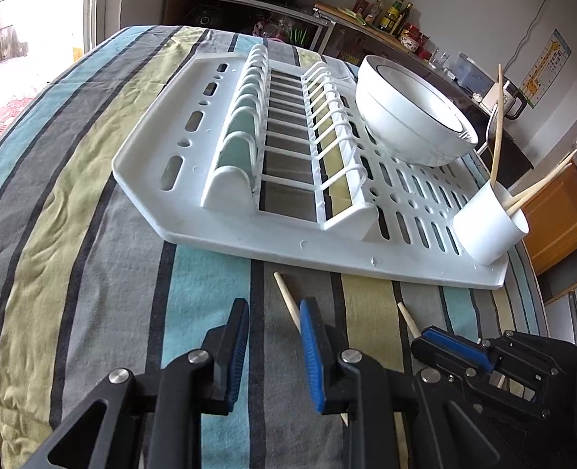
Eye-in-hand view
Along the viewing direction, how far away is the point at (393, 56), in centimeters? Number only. 114.1
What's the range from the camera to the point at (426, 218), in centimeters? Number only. 22.8
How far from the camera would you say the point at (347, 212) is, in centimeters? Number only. 15.8
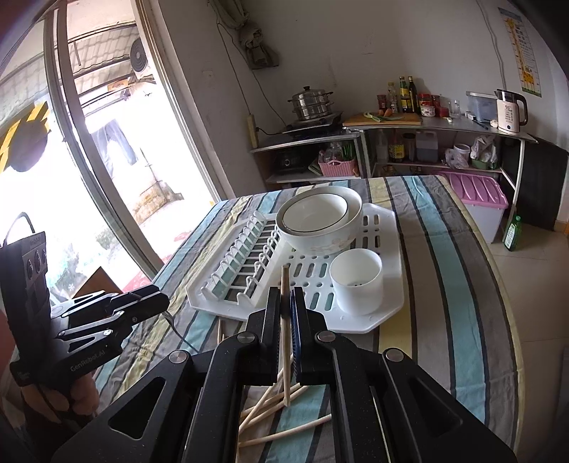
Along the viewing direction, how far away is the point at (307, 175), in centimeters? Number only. 140.2
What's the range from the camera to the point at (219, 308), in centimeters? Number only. 35.2
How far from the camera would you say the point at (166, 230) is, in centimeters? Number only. 258.9
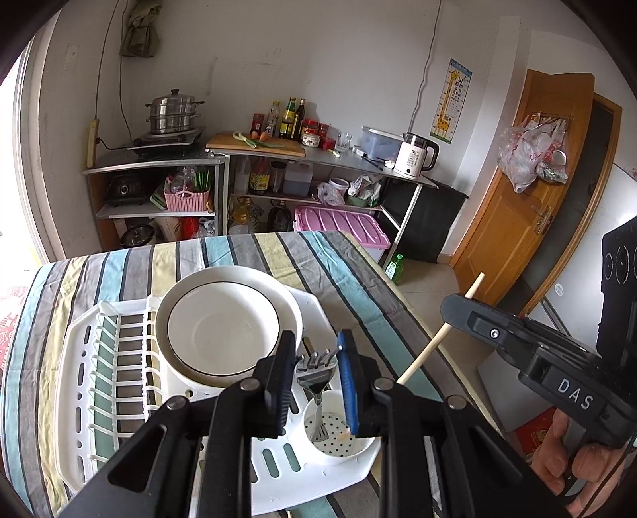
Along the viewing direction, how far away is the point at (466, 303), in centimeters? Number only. 12.1
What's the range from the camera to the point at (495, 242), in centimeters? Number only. 139.6
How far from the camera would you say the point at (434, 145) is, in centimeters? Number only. 105.3
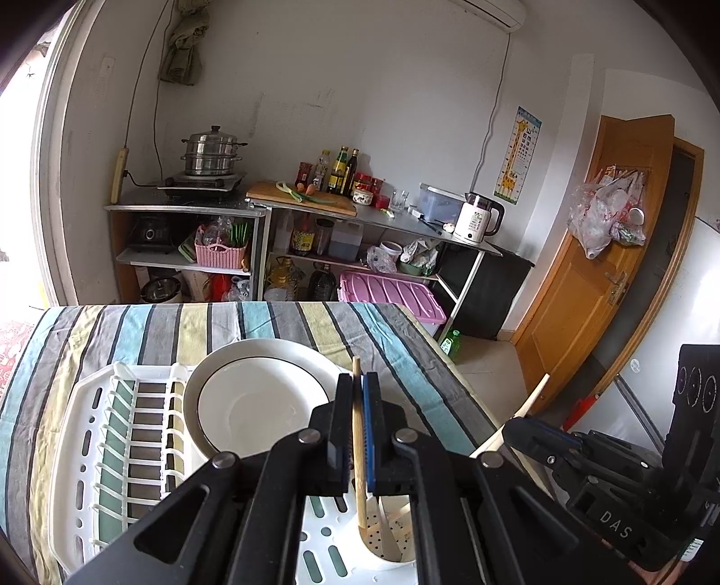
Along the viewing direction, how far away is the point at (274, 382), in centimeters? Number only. 25.6
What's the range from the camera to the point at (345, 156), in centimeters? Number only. 125.5
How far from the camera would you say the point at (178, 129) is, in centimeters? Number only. 99.2
